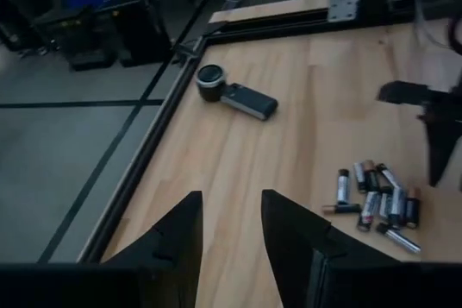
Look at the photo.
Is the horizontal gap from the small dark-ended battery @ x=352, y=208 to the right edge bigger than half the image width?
No.
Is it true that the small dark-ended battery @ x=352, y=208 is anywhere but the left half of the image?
Yes.
